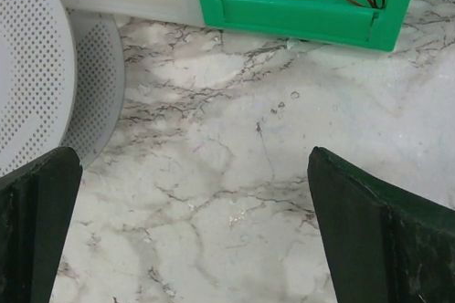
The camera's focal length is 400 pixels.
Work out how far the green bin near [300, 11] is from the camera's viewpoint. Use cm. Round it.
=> 23
